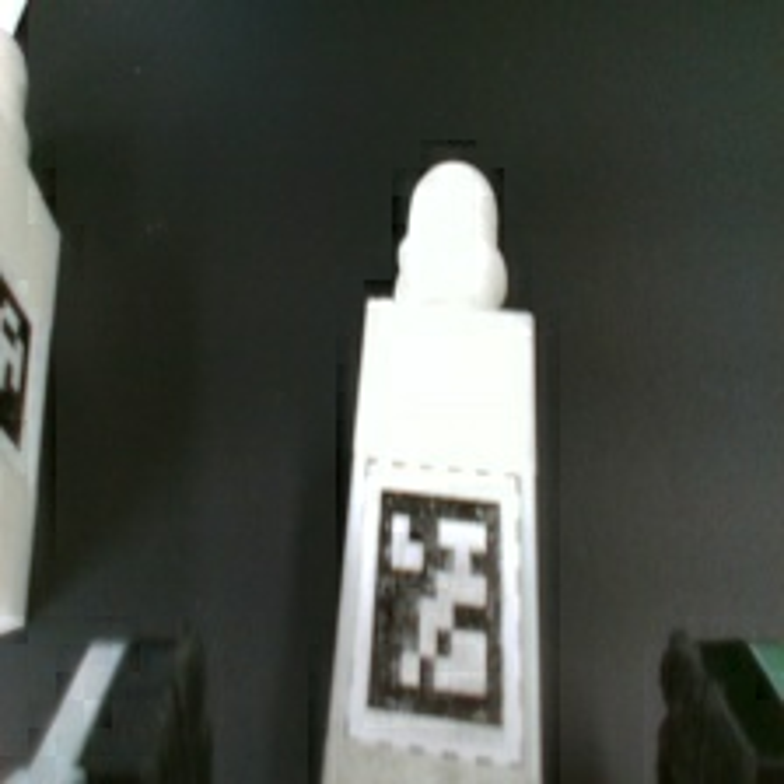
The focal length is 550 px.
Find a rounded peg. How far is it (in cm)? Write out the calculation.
Position in the image: (449, 229)
Edge pixels: (404, 236), (495, 236)
Size in pixels = 495 - 404 = 91 px
Physical size ~ 2.0 cm
Distance = focal length * physical size / size in pixels = 550 * 2.0 / 91 = 12.1 cm
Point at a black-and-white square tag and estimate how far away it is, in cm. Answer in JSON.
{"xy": [439, 603], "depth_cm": 8.5}
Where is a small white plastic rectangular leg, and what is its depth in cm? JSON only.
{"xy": [439, 491], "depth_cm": 9.0}
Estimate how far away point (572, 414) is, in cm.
12.9
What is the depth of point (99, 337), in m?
0.140
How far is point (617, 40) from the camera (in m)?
0.166
